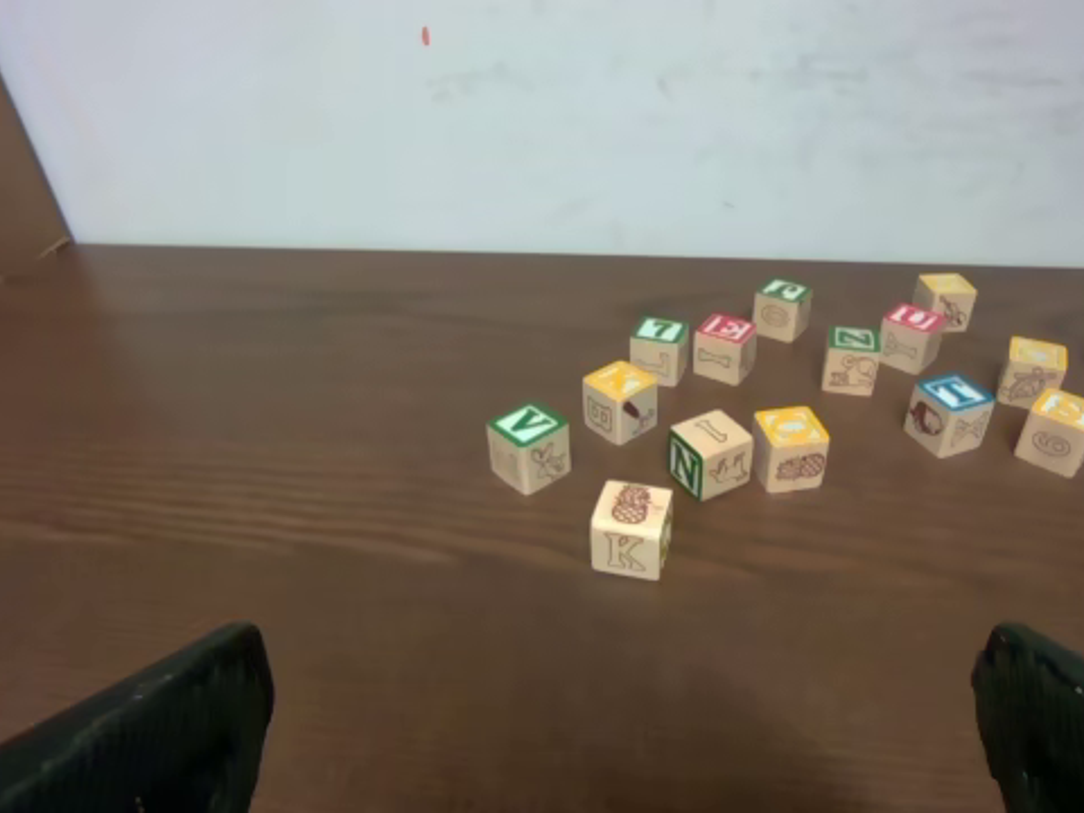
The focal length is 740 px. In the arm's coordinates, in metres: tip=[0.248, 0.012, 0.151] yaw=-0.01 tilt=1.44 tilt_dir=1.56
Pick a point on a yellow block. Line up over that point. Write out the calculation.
Yellow block: at (619, 380)
Where the gripper would land: below the image
Gap right in the image ≈ 0.004 m
Gap up in the image ≈ 0.279 m
Image right, in the arm's axes = (cos(yaw), sin(yaw)) = (cos(-0.01), sin(-0.01)) = (1.000, -0.010)
Image up, in the arm's axes = (-sin(yaw), cos(yaw)) = (0.010, 1.000)
Move = gap right · image right + gap up · image up = 0.004 · (1.000, -0.010) + 0.279 · (0.010, 1.000) = (0.007, 0.279) m
Goal = tip + move = (0.248, 0.012) + (0.007, 0.279) = (0.255, 0.291) m
Length of the move = √(0.007² + 0.279²) = 0.279 m
Lined up already (within 0.02 m)? 0.279 ≥ 0.02, so no
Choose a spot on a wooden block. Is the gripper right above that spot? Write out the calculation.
Wooden block: at (635, 506)
Where the gripper would land: below the image
Gap right in the image ≈ 0.010 m
Gap up in the image ≈ 0.177 m
Image right, in the arm's axes = (cos(yaw), sin(yaw)) = (cos(-0.01), sin(-0.01)) = (1.000, -0.010)
Image up, in the arm's axes = (-sin(yaw), cos(yaw)) = (0.010, 1.000)
Move = gap right · image right + gap up · image up = 0.010 · (1.000, -0.010) + 0.177 · (0.010, 1.000) = (0.012, 0.177) m
Goal = tip + move = (0.248, 0.012) + (0.012, 0.177) = (0.260, 0.189) m
Length of the move = √(0.012² + 0.177²) = 0.177 m
Lined up (within 0.02 m)? 0.177 ≥ 0.02, so no
